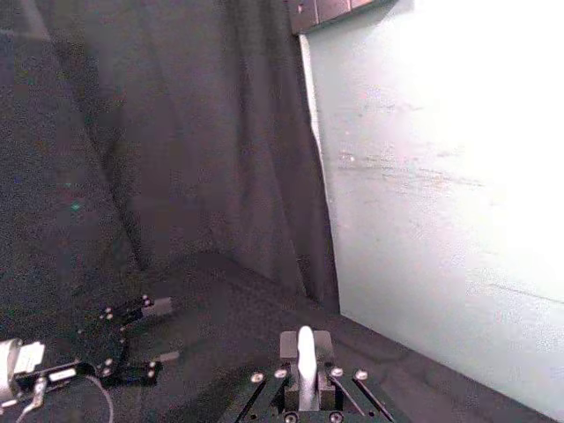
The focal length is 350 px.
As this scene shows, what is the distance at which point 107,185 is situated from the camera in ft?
2.462

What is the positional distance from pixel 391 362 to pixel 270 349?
0.547ft

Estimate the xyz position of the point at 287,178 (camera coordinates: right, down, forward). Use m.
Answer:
(0.016, -0.086, 0.891)

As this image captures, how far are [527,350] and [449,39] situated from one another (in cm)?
57.8

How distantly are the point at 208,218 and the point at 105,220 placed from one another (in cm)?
24.0

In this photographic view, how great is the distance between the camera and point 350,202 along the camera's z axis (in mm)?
868

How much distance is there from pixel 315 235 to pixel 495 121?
1.602 ft

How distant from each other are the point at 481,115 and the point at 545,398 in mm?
538

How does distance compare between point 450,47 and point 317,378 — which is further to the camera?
point 450,47

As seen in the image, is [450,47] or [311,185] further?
[311,185]

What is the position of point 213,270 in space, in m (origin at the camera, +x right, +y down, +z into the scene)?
(-0.153, 0.131, 0.784)

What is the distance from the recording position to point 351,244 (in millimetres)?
908

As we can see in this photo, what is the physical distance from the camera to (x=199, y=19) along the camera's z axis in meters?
0.749

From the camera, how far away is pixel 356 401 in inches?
4.58

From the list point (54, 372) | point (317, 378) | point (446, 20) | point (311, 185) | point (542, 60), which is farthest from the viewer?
point (311, 185)

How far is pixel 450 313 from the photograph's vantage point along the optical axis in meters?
0.740

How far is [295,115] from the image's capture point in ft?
2.756

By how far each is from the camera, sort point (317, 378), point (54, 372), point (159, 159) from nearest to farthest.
point (317, 378), point (54, 372), point (159, 159)

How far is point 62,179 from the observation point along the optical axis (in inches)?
27.51

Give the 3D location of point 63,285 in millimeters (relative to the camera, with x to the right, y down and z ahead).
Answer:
(-470, 160, 743)

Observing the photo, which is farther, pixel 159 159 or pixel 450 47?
pixel 159 159

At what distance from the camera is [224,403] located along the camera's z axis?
0.421 meters

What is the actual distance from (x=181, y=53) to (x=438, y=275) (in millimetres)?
734
